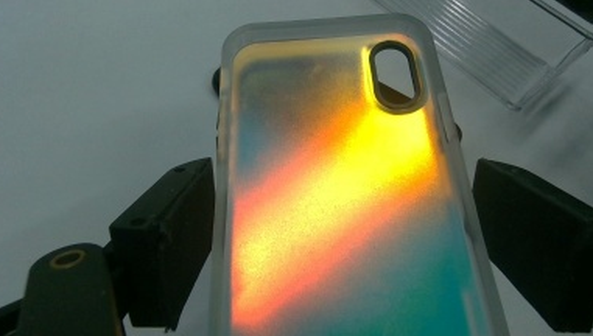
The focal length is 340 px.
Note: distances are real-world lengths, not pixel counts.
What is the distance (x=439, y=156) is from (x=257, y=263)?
53 mm

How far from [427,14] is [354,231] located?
311mm

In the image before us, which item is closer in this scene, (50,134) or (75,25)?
(50,134)

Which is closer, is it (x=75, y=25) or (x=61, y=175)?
(x=61, y=175)

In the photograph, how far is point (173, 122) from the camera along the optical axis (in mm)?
204

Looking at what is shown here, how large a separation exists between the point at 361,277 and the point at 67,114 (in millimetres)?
194

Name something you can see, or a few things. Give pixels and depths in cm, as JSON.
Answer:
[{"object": "translucent phone case", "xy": [343, 221], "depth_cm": 8.0}]

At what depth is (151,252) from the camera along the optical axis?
0.065m

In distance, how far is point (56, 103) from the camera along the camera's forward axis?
196mm

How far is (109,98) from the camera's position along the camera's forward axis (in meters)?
0.204

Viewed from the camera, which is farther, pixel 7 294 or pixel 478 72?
pixel 478 72

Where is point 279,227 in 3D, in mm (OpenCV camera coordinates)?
(-4, 14, 80)

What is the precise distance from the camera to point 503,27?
337 mm

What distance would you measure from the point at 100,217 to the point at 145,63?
10.8 cm

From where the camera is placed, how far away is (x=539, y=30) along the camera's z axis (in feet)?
1.139

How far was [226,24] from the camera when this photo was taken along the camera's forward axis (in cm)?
25.9

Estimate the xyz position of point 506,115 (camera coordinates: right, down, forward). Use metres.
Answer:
(0.170, -0.042, 0.266)

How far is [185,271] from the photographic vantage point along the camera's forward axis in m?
0.076
